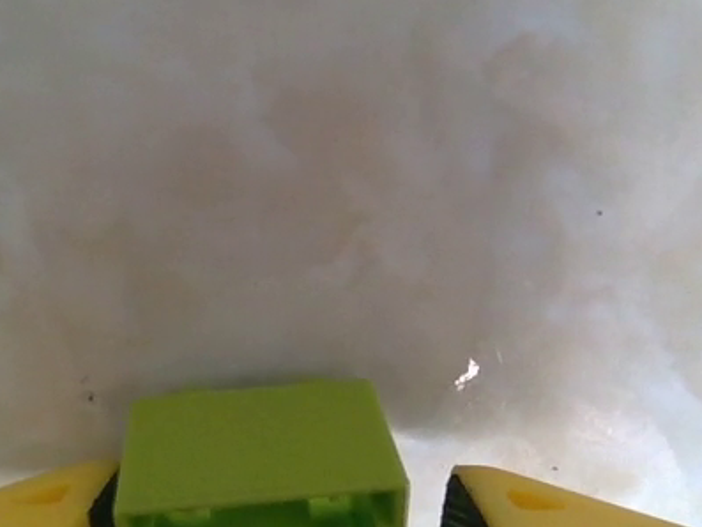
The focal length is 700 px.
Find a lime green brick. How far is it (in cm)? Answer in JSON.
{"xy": [262, 501], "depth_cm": 7.6}
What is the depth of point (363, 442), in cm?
8.3
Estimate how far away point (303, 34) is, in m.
0.077
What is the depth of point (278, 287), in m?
0.089
